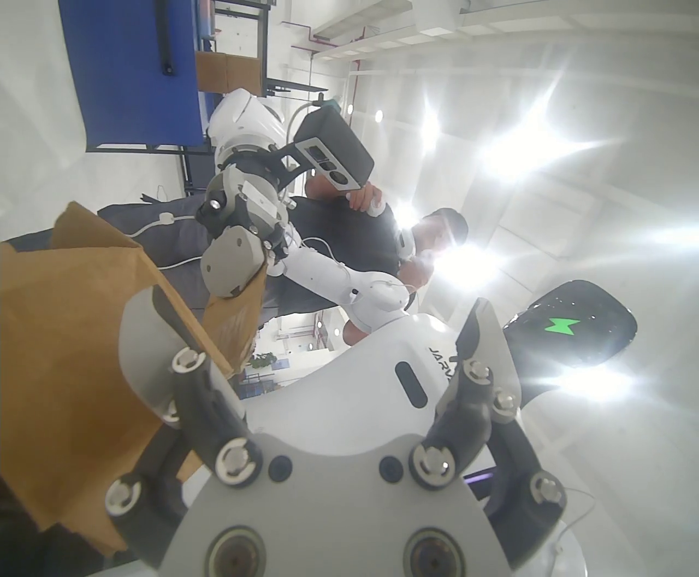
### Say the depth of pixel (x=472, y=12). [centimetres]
384.2 cm

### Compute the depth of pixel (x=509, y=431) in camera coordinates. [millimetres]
78 mm

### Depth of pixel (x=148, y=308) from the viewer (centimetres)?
8.6 cm

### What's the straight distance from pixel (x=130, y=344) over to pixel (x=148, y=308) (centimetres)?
1.4 cm

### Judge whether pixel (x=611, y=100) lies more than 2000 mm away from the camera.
yes

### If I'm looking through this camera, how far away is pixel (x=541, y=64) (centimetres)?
355.2 cm

